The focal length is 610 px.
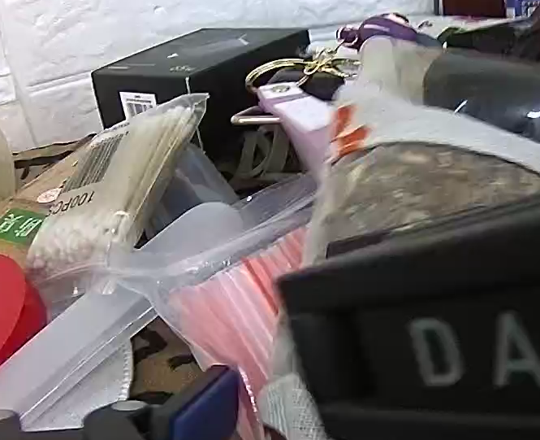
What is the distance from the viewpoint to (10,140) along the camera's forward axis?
1.478ft

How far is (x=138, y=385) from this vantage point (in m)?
0.210

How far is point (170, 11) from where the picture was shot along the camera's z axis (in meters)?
0.403

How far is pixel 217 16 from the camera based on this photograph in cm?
40.5

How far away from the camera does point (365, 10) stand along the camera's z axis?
0.400 meters
